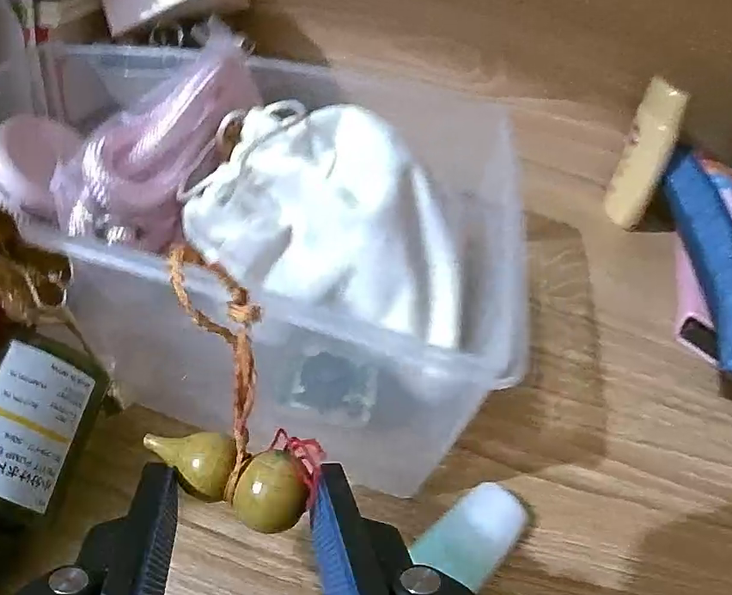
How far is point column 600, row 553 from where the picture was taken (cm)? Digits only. 16.3
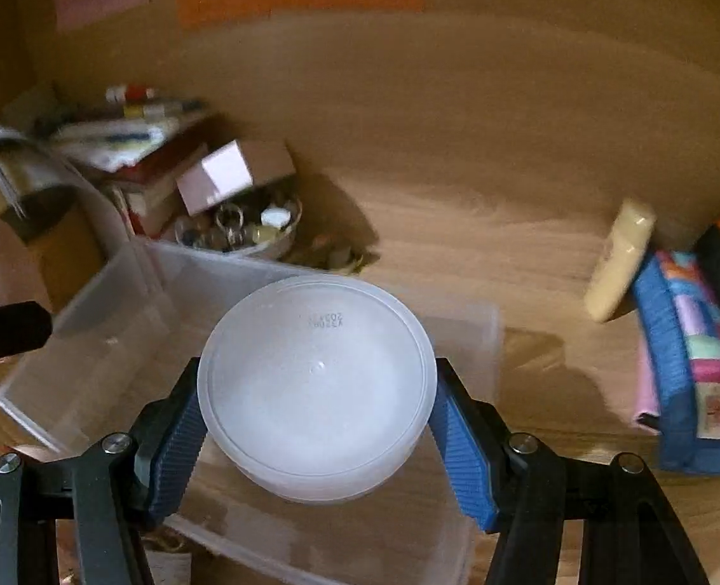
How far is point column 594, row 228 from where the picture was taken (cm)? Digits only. 28.9
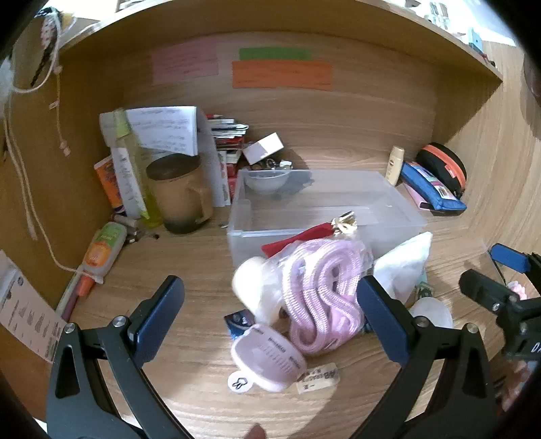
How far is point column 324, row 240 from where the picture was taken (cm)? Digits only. 15.8
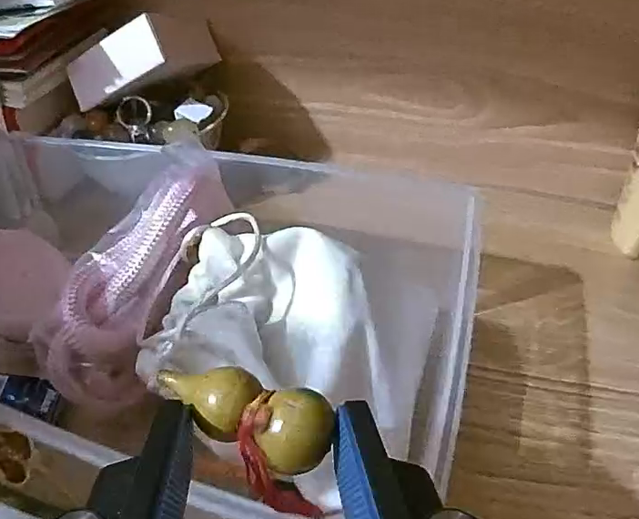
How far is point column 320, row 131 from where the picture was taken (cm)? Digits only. 37.9
